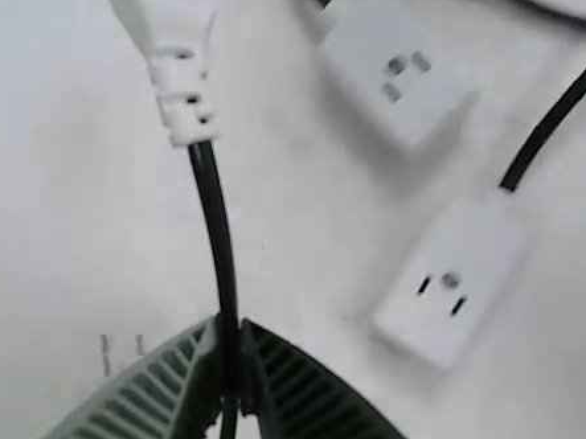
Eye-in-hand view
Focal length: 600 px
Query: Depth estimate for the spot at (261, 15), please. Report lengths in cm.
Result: 19.5 centimeters.
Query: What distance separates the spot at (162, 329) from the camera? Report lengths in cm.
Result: 21.5 centimeters.
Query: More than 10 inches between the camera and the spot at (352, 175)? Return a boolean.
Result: False
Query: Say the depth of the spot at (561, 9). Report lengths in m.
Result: 0.184 meters.
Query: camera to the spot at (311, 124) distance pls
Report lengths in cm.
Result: 19.7 centimeters.
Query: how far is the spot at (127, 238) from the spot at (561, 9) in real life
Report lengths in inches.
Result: 6.1 inches.
